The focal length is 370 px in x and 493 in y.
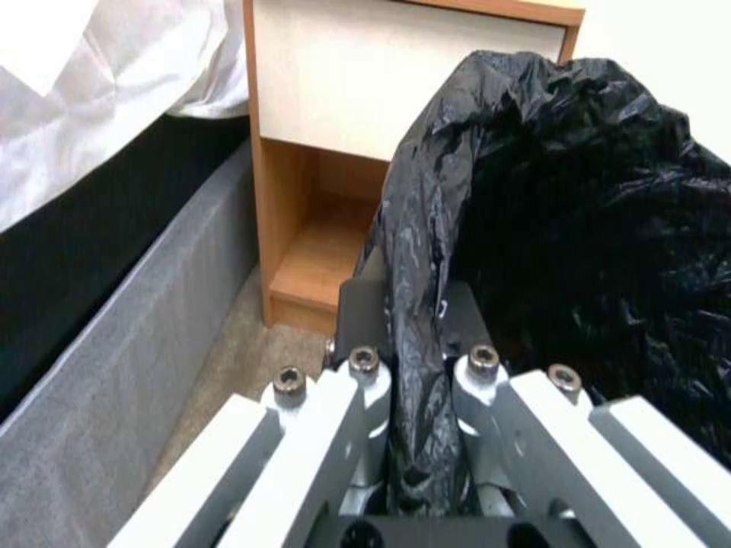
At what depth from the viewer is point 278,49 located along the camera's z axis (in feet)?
1.507

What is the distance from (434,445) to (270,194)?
539 mm

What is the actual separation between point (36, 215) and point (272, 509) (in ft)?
1.258

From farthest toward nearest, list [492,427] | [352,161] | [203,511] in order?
1. [352,161]
2. [492,427]
3. [203,511]

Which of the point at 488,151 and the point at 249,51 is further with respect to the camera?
the point at 249,51

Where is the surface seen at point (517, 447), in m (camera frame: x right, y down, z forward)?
(0.034, 0.029, 0.081)

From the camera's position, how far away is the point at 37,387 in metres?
0.343

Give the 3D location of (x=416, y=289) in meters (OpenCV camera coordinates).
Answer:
(0.015, 0.004, 0.104)

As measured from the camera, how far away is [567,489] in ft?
0.217

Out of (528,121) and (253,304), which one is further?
(253,304)

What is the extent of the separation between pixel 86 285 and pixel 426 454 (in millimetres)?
438

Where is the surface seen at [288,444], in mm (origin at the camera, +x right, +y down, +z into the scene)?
(-14, 26, 73)

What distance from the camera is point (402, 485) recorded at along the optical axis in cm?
8.8

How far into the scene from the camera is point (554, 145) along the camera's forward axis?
163 millimetres

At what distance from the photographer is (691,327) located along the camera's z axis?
194 mm

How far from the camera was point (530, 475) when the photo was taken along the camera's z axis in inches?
3.05

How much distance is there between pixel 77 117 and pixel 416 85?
0.340m

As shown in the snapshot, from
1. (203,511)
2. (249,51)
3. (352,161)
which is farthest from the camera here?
(352,161)

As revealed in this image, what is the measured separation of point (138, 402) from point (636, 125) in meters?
0.499

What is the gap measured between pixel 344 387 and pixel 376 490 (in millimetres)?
25

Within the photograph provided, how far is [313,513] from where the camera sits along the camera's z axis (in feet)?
0.219

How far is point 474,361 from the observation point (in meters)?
0.093

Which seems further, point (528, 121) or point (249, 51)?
point (249, 51)
